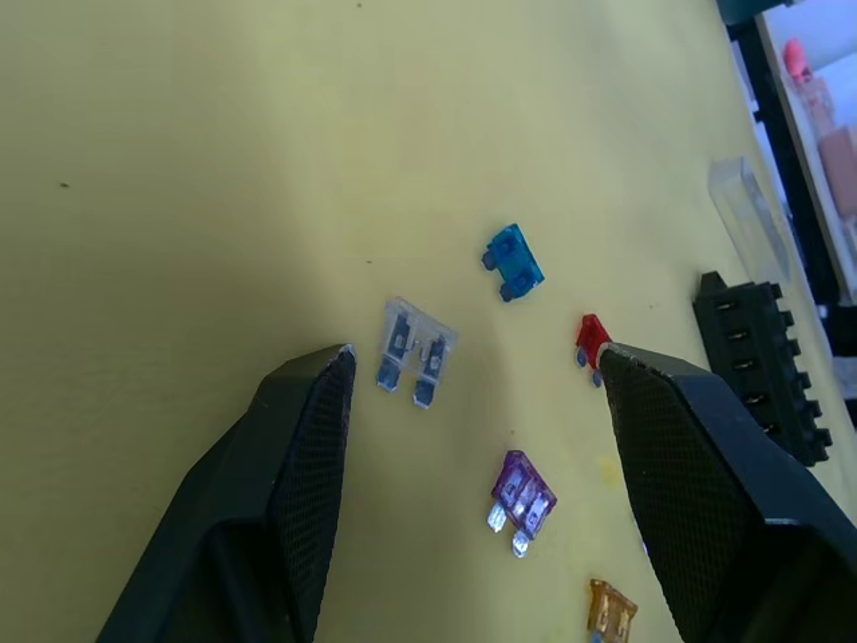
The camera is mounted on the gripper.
how far away is the amber fuse at [611, 611] from the camera in this shot
Give it in millimetres.
135 millimeters
i need the depth for the blue fuse at [513, 264]
Give it in millimetres.
137 millimeters
distance from the red fuse at [587, 335] to the amber fuse at [611, 611] (millimetres)?
77 millimeters
quick check: the purple fuse at [518, 492] or the red fuse at [587, 335] closer to cam?
The purple fuse
Length of the straight line joining the blue fuse at [513, 264] and the purple fuse at [518, 492] (millimetres)?
56 millimeters
